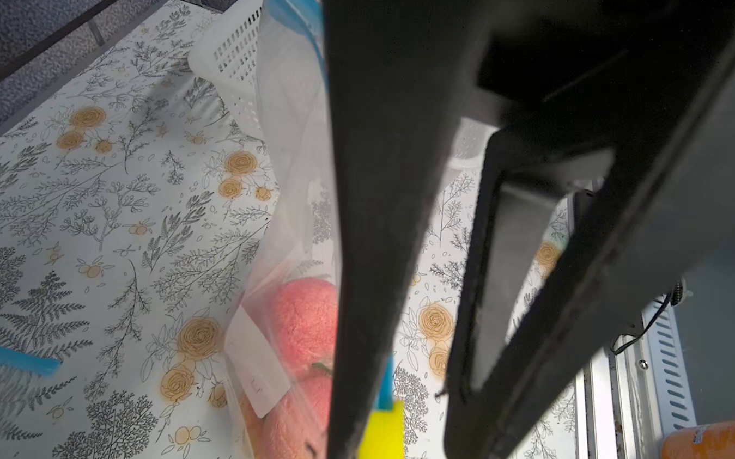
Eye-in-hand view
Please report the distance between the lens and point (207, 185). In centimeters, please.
45 centimetres.
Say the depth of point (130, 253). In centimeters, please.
38 centimetres.
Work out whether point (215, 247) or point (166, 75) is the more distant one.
Point (166, 75).
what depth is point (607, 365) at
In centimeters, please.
39 centimetres.
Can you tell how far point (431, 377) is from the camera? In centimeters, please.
36 centimetres.
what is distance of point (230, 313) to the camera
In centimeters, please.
36 centimetres.
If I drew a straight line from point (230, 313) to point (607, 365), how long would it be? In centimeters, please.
40 centimetres.
